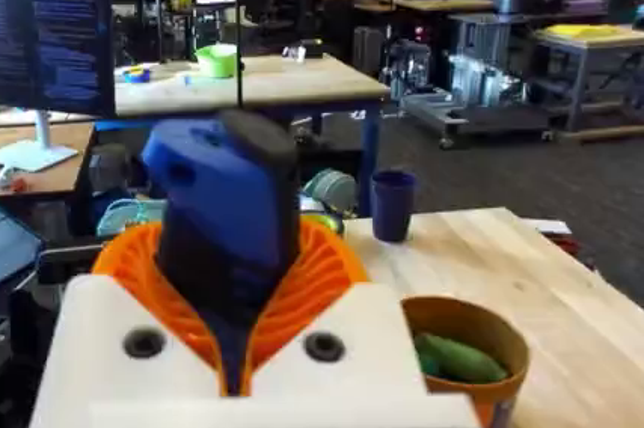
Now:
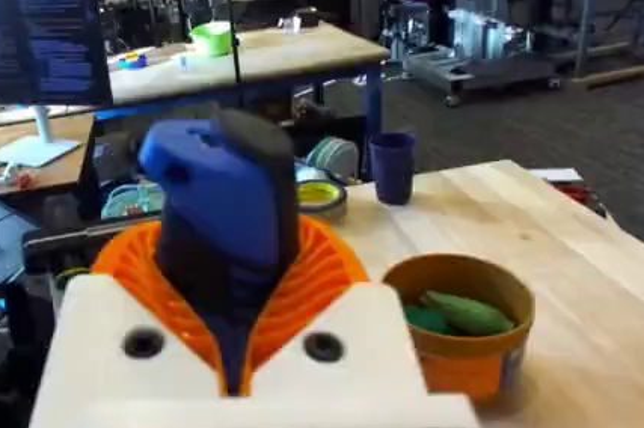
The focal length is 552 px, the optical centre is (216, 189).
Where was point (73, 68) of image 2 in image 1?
[79, 77]
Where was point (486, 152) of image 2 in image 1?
[478, 198]
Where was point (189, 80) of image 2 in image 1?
[191, 99]
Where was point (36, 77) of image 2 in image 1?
[42, 82]
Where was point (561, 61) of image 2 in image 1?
[555, 114]
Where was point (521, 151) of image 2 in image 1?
[511, 200]
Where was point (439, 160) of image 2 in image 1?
[431, 202]
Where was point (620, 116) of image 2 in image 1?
[609, 173]
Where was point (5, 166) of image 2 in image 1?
[0, 168]
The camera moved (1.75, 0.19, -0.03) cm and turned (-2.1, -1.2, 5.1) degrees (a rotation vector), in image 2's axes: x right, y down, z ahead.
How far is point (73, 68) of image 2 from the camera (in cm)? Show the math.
Same point in image 1: (79, 77)
Lens distortion: small
Corrected for the turn = (79, 77) rotated by (2.1, 1.2, -5.1) degrees = (80, 69)
Shift in x = 80 - 73 = 7 px, too small to triangulate
Depth ≈ 136.9 cm
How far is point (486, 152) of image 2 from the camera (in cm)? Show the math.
Same point in image 1: (478, 198)
Lens distortion: small
Corrected for the turn = (478, 198) rotated by (2.1, 1.2, -5.1) degrees = (491, 154)
Shift in x = 491 - 486 = 5 px, too small to triangulate
Depth ≈ 287.9 cm
